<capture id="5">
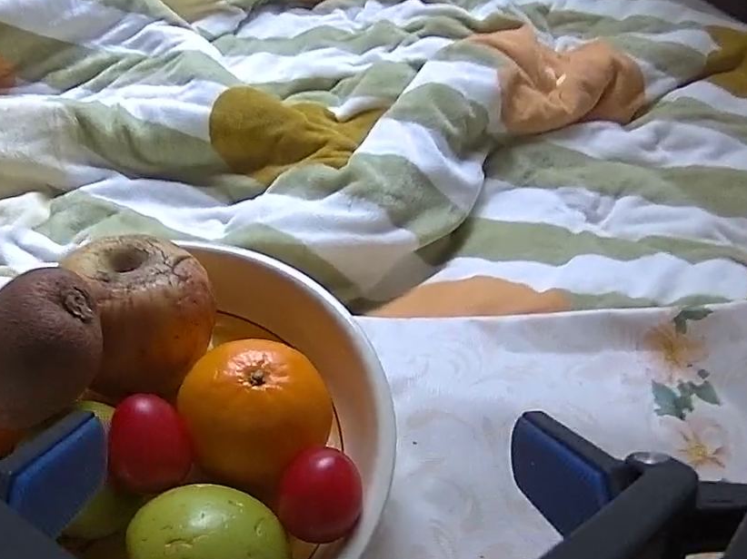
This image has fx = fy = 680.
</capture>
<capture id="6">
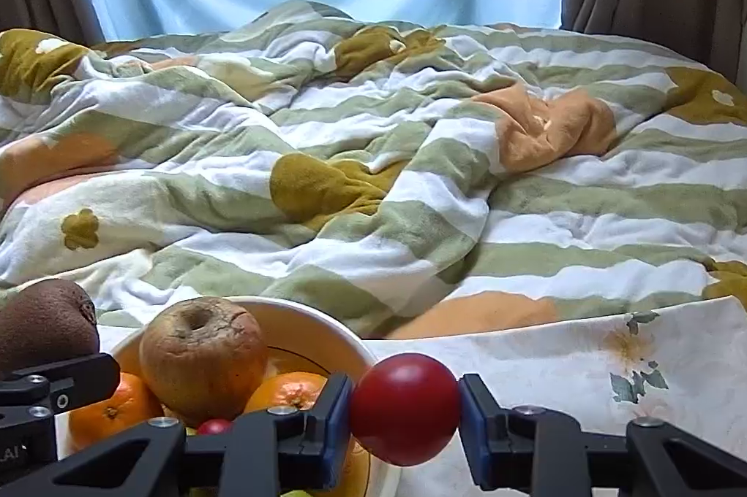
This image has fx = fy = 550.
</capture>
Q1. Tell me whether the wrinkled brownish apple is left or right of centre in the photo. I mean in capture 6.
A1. left

